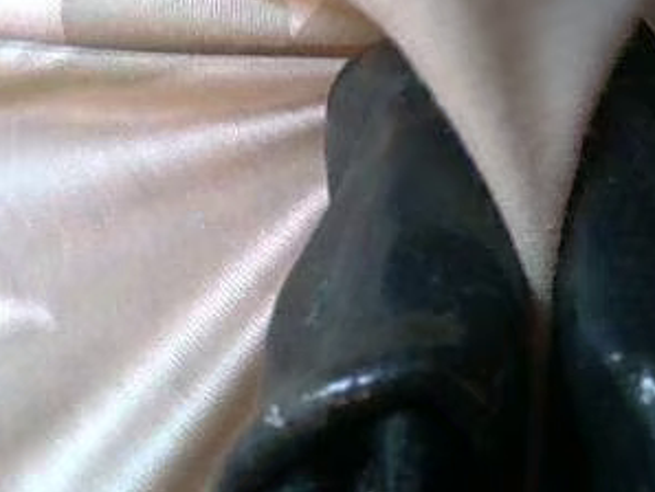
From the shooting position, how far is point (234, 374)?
3.80 inches

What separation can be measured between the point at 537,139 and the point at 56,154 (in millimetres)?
60

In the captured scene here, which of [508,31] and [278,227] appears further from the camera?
[278,227]

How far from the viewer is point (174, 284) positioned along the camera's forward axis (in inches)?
3.91

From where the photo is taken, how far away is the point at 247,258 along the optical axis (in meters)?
0.098

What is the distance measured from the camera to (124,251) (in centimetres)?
10.0

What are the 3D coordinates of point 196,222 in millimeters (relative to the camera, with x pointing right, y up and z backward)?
(-14, 3, -99)

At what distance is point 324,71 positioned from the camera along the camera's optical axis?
0.091 metres

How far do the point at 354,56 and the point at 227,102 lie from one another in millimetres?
22

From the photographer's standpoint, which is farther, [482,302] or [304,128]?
[304,128]

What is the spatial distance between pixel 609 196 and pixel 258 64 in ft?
0.157

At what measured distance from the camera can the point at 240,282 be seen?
0.098 m

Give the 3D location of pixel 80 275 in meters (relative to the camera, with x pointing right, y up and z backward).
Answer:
(-0.026, -0.003, -0.100)

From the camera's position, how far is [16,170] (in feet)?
0.335

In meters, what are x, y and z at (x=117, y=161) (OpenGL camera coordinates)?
(-0.023, 0.009, -0.100)

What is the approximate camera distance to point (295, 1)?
0.279ft

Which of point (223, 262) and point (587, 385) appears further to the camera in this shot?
point (223, 262)

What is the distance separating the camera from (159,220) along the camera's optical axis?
10.0 centimetres

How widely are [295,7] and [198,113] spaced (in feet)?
0.060

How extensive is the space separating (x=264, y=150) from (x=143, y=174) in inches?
0.52
